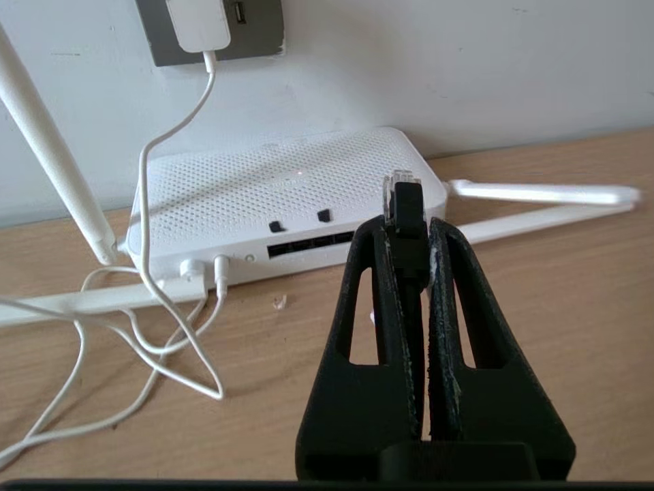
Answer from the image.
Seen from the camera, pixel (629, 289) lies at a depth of 0.246 m.
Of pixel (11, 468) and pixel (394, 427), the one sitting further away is pixel (11, 468).
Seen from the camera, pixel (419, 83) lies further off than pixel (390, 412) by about 0.270 m.
